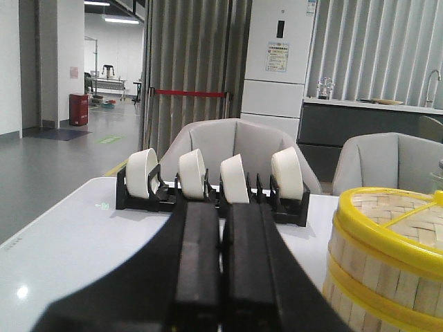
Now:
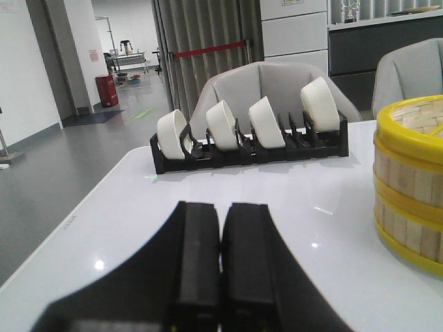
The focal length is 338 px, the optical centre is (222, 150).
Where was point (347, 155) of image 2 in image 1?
[304, 225]
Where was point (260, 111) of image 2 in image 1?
[231, 167]
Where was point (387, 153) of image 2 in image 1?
[343, 234]
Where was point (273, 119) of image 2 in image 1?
[242, 177]
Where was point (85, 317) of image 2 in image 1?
on the gripper
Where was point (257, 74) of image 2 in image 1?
[234, 130]
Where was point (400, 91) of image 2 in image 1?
[360, 174]
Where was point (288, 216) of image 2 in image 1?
hidden
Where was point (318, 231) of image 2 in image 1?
hidden
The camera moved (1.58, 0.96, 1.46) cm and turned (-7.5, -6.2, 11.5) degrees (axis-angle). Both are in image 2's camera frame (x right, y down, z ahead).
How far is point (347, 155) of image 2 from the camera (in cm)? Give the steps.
Match in image 1: (304, 225)
Lens distortion: small
Corrected for the turn = (304, 225) rotated by (7.5, 6.2, -11.5) degrees = (351, 160)
Shift in y = 160 - 155 = 5 px, too small to triangulate
Estimated depth: about 68.0 cm
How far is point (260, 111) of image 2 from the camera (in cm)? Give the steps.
Match in image 1: (231, 167)
Lens distortion: small
Corrected for the turn = (231, 167) rotated by (7.5, 6.2, -11.5) degrees = (267, 117)
Shift in x = 267 - 260 = 7 px, too small to triangulate
Estimated depth: about 68.9 cm
